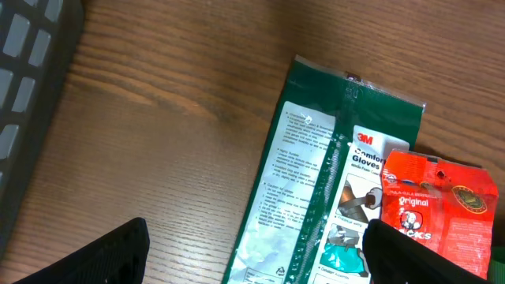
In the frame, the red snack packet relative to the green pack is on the right.
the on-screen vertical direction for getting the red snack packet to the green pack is up
